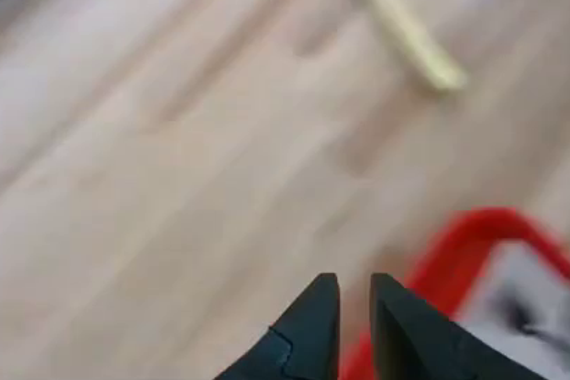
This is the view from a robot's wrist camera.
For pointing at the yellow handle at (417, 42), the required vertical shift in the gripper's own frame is up.
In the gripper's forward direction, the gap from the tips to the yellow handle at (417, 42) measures 30.2 cm.
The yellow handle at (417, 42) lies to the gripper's right.
